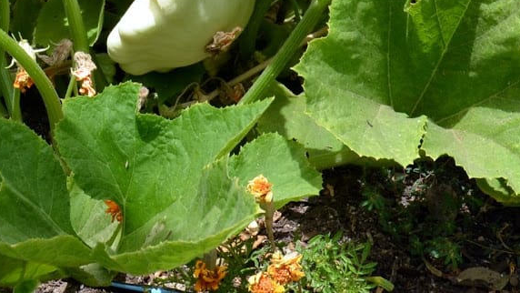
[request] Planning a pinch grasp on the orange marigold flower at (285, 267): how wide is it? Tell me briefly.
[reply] Somewhere near 2.5 cm.
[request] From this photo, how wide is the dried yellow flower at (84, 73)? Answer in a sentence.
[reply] I'd estimate 2.2 cm.
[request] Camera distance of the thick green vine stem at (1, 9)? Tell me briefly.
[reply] Maybe 114.5 cm.
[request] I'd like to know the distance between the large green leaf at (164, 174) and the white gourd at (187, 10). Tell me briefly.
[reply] Best guess: 17.2 cm.
